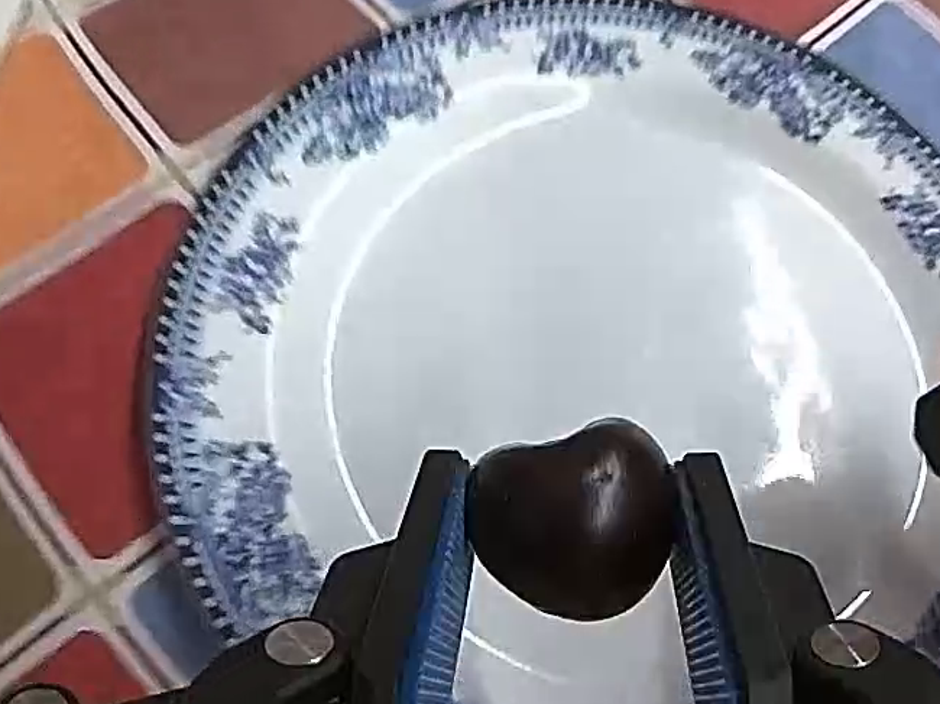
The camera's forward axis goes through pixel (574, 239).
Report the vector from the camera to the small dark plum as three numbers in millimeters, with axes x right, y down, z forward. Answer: (1, 34, 105)
